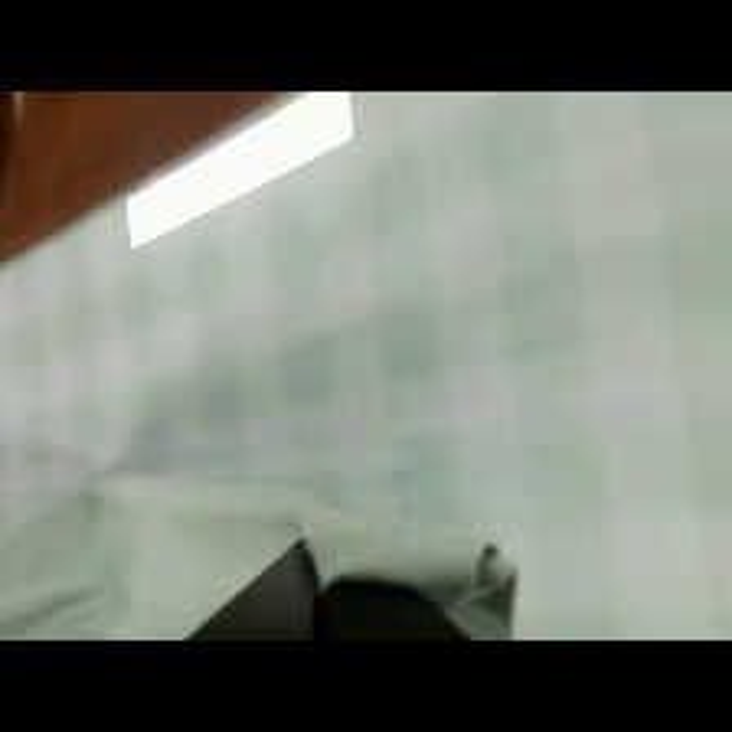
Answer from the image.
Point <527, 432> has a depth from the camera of 0.36 metres.
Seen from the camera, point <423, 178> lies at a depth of 0.39 metres.
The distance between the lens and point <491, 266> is 0.37 metres.
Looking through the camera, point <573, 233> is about 0.34 metres away.
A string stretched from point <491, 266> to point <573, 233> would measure 0.04 metres.
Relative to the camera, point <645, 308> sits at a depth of 0.33 metres.
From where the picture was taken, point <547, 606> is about 0.36 metres away.
